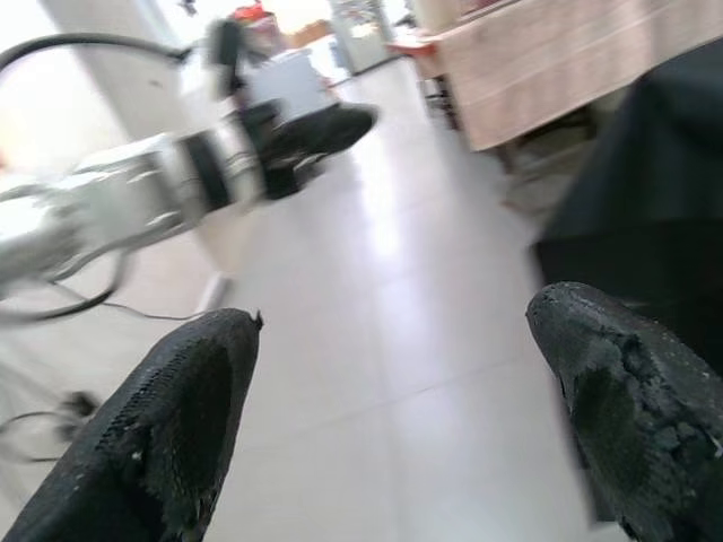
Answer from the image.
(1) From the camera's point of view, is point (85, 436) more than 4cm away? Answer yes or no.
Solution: Yes.
